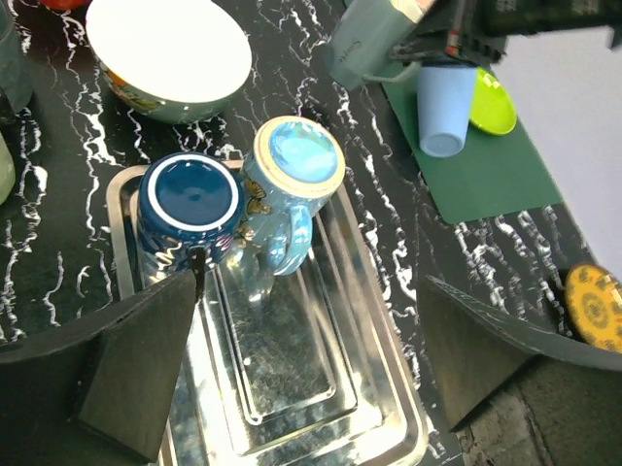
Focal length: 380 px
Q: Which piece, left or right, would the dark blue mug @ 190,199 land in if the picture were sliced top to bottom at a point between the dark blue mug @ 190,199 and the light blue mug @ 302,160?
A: Left.
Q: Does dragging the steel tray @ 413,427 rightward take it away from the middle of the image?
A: Yes.
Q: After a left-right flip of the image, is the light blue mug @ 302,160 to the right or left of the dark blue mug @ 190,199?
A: Left.
